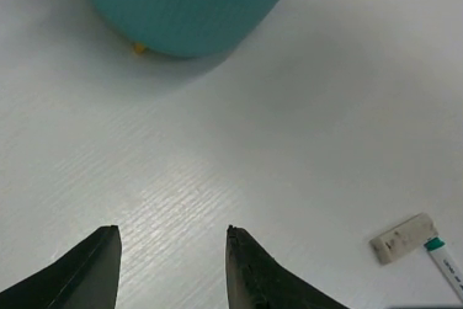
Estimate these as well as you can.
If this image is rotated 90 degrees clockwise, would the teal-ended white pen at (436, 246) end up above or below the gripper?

Below

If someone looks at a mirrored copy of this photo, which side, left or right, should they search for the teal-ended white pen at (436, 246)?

Left

